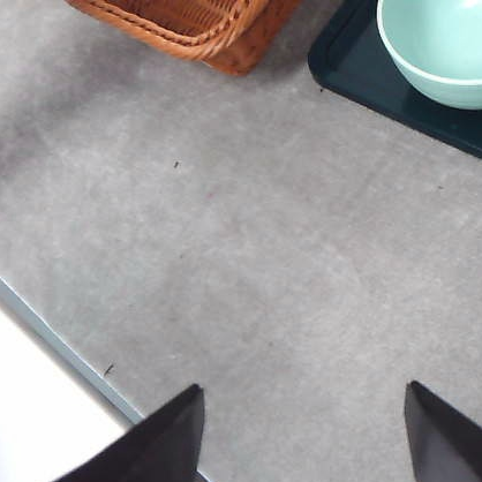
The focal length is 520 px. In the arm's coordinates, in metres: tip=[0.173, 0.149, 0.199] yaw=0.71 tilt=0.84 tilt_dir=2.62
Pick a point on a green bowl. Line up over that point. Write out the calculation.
Green bowl: pixel (475, 54)
Going straight down, the gripper lands at: (419, 457)
Gap right in the image ≈ 0.059 m
Gap up in the image ≈ 0.245 m
Image right, in the arm's axes = (cos(yaw), sin(yaw)) = (cos(0.71), sin(0.71)) = (0.758, 0.652)
Image up, in the arm's axes = (-sin(yaw), cos(yaw)) = (-0.652, 0.758)
Move = gap right · image right + gap up · image up = 0.059 · (0.758, 0.652) + 0.245 · (-0.652, 0.758) = (-0.115, 0.224) m
Goal = tip + move = (0.173, 0.149) + (-0.115, 0.224) = (0.058, 0.373) m
Length of the move = √((-0.115)² + 0.224²) = 0.252 m
Lined up to begin with (within 0.02 m)? 0.252 ≥ 0.02, so no
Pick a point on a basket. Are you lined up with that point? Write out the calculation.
Basket: pixel (221, 34)
Going straight down, the gripper lands at: (419, 457)
Gap right in the image ≈ -0.094 m
Gap up in the image ≈ 0.256 m
Image right, in the arm's axes = (cos(yaw), sin(yaw)) = (cos(0.71), sin(0.71)) = (0.758, 0.652)
Image up, in the arm's axes = (-sin(yaw), cos(yaw)) = (-0.652, 0.758)
Move = gap right · image right + gap up · image up = -0.094 · (0.758, 0.652) + 0.256 · (-0.652, 0.758) = (-0.238, 0.133) m
Goal = tip + move = (0.173, 0.149) + (-0.238, 0.133) = (-0.065, 0.282) m
Length of the move = √((-0.238)² + 0.133²) = 0.273 m
Lined up (within 0.02 m)? 0.273 ≥ 0.02, so no
